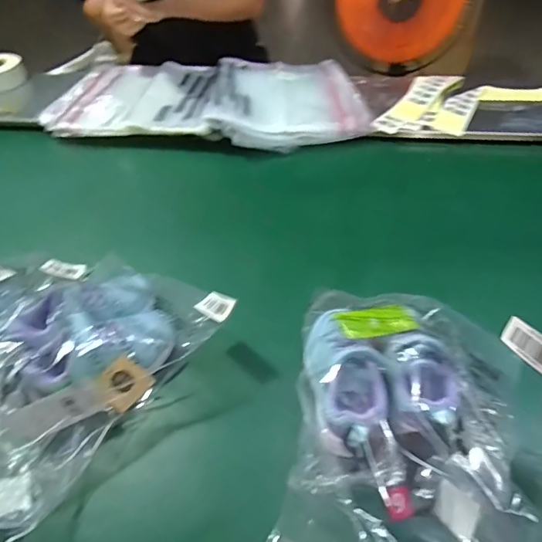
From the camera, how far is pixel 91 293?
49.3 cm

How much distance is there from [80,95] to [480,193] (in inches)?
32.79

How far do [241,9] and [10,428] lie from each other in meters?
0.95

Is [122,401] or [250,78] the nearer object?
[122,401]

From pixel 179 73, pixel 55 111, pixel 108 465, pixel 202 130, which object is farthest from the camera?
pixel 179 73

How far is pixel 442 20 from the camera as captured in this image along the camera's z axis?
0.98m

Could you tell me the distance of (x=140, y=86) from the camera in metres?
0.91

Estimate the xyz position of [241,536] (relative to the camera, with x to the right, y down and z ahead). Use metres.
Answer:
(-0.026, 0.228, 0.374)

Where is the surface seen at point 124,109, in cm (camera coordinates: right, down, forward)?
(-28.0, -31.0, 83.4)

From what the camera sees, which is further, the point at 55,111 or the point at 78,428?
the point at 55,111

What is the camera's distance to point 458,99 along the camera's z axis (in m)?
0.84

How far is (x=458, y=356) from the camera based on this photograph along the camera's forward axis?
17.74 inches

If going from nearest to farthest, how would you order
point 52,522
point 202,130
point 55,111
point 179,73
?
point 52,522, point 202,130, point 55,111, point 179,73

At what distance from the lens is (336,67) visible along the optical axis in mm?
961

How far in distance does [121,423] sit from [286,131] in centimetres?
56.3

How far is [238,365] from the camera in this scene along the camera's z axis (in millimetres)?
484

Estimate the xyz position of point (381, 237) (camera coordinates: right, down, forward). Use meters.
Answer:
(0.156, -0.048, 0.618)

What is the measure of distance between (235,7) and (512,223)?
0.75 meters

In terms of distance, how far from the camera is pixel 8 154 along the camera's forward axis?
2.781 ft

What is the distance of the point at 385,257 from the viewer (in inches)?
23.95

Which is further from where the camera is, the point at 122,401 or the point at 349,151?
the point at 349,151

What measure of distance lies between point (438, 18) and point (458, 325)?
801 millimetres

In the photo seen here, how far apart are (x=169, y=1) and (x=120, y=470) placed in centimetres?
84.4
